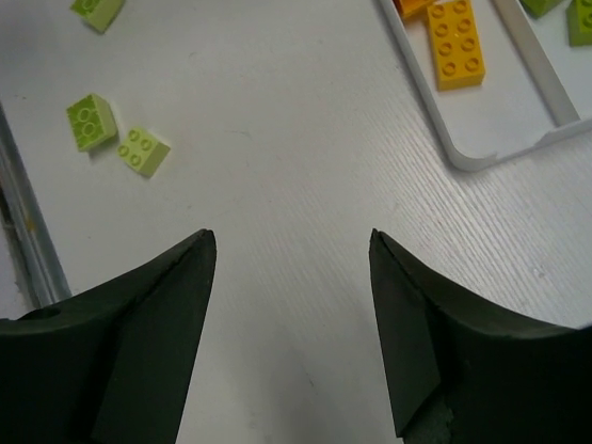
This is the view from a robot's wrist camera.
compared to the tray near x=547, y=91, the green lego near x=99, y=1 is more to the left in this shot.
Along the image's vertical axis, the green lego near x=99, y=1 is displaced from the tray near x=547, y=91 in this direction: up.
